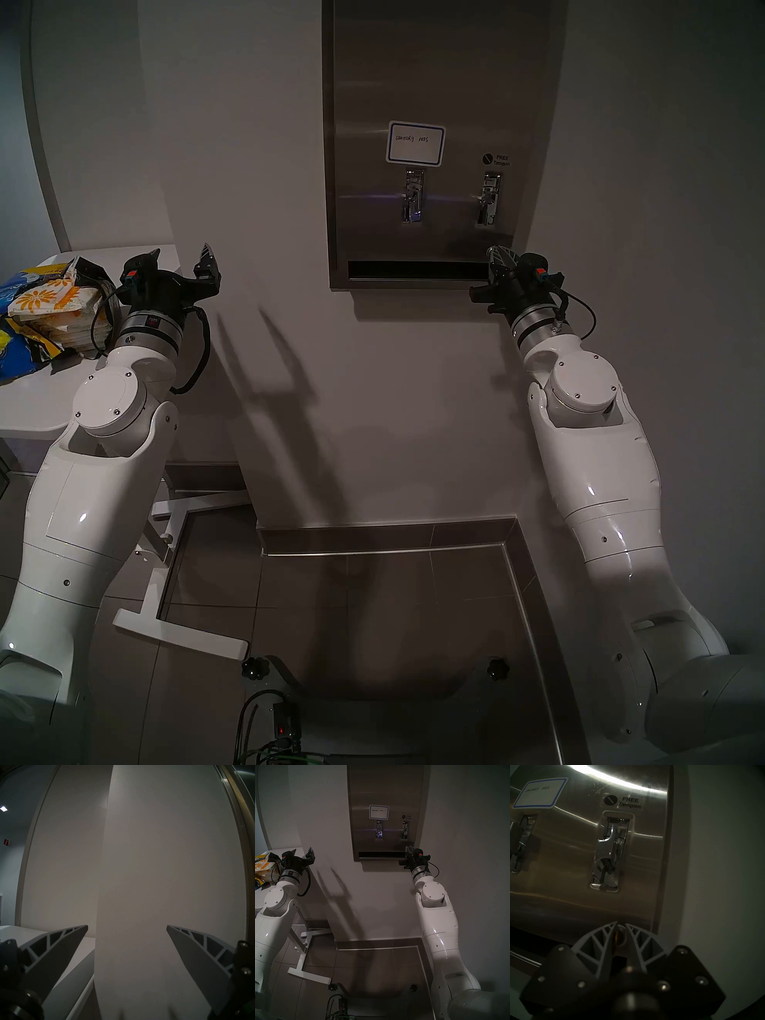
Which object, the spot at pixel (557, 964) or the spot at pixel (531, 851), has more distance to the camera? It's the spot at pixel (531, 851).
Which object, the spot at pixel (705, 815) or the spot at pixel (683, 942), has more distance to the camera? It's the spot at pixel (705, 815).
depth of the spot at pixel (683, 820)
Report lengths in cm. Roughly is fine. 20 cm, roughly.
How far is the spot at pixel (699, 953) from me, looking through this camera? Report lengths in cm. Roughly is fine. 18 cm from the camera.
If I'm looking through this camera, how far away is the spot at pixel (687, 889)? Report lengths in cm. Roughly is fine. 19 cm.
